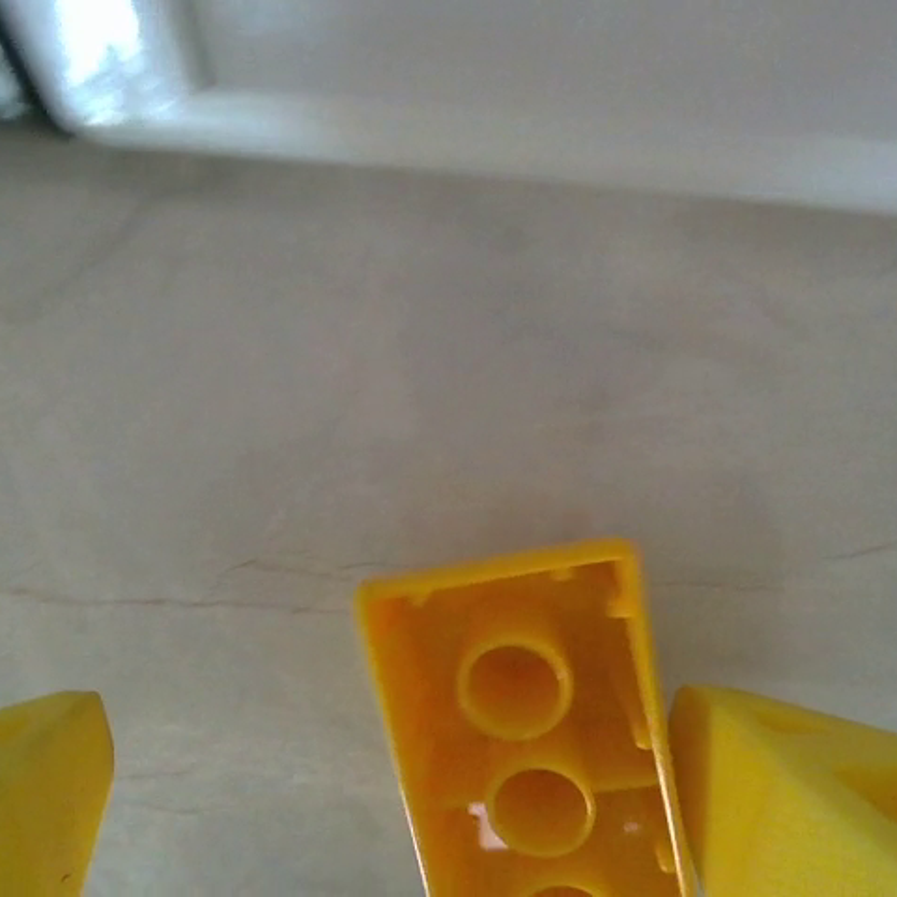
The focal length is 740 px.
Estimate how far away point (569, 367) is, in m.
0.098
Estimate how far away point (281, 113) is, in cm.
6.5
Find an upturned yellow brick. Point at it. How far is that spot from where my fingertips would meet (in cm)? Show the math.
Where the fingertips would meet: pixel (386, 728), depth ≈ 9.3 cm
Upturned yellow brick: pixel (524, 731), depth ≈ 8.9 cm
Ahead = object depth − fingertip depth = 8.9 − 9.3 = -0.4 cm
Right of the fingertips ≈ 1.7 cm
Down from the fingertips ≈ -0.1 cm
Straight-line distance = √(ahead² + right² + down²) = √((-0.4)² + 1.7² + (-0.1)²) = 1.7 cm
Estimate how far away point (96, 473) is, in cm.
11.2
